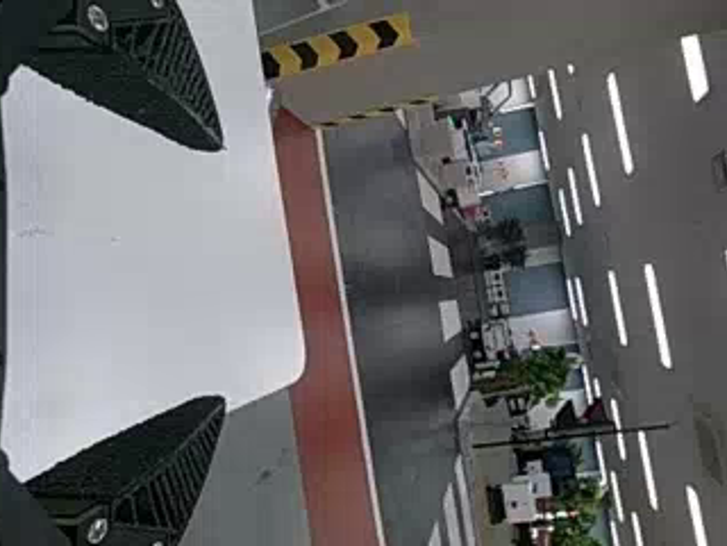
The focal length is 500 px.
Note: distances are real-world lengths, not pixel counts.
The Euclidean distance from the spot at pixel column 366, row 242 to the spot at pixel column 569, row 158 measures 6.00 metres.
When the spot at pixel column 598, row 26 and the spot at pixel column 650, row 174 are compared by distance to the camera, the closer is the spot at pixel column 598, row 26.
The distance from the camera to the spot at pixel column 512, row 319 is 9.96 metres.
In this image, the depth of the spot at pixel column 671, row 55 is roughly 3.95 metres.
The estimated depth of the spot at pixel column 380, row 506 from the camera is 3.16 metres.
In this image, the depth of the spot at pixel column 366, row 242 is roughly 3.96 metres.
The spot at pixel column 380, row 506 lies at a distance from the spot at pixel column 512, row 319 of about 7.44 metres.
